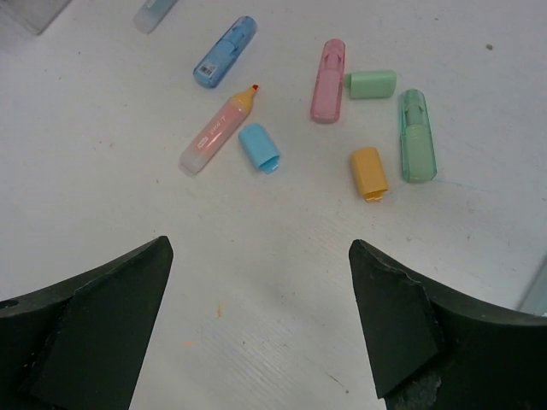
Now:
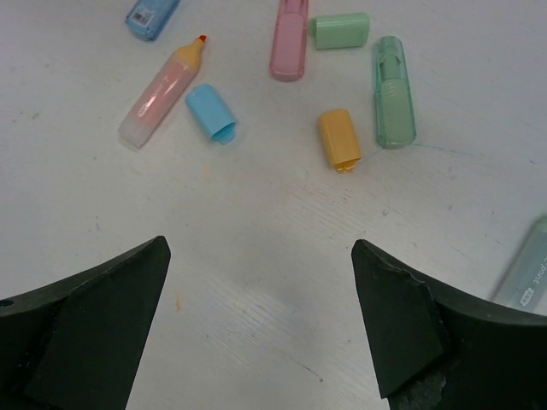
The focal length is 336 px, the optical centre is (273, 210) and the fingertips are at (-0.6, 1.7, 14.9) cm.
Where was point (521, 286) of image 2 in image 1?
[538, 311]
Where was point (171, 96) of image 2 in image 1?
[226, 132]
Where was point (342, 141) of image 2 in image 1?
[371, 174]
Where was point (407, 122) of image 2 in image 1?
[428, 161]
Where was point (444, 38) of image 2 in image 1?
[461, 92]
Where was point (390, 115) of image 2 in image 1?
[414, 154]
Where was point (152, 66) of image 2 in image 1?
[212, 108]
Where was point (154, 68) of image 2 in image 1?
[213, 110]
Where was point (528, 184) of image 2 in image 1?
[541, 219]
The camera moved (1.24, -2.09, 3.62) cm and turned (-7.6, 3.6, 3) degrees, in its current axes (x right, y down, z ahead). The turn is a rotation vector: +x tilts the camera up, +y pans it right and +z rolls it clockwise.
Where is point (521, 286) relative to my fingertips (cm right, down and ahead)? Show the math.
In image 1: (538, 311)
Lens distortion: small
With the camera's turn undone = (538, 311) rotated by (7.6, -3.6, -3) degrees = (502, 248)
Parallax in y = 248 − 286 = -38 px
Pixels from centre = 248 − 210 = 38 px
Depth = (focal length × move down − pixels from centre × move ahead) / parallax = (336 × (-2.09) − 38 × 3.62) / (-38) = (-702.24 − 137.56) / (-38) = -839.8 / (-38) = 22.1 cm
Right of the camera ≈ 16.6 cm
Down from the camera ≈ 5.1 cm
Offset = (right, down, depth) − fingertips = (16.6, 5.1, 22.1) − (-0.6, 1.7, 14.9) = (17.2, 3.4, 7.2) cm
Would closing now pinch that exact spot? no
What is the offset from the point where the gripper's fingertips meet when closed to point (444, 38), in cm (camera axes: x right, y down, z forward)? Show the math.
In image 1: (461, 92)
Lens distortion: small
With the camera's turn undone = (461, 92) rotated by (7.6, -3.6, -3) degrees = (437, 34)
Parallax in x = 437 − 444 = -7 px, too small to triangulate
Depth by eye ≈ 25.8 cm
Right of the camera ≈ 13.3 cm
Down from the camera ≈ -13.4 cm
Offset = (right, down, depth) − fingertips = (13.3, -13.4, 25.8) − (-0.6, 1.7, 14.9) = (13.9, -15.1, 10.9) cm
Would closing now pinch that exact spot? no
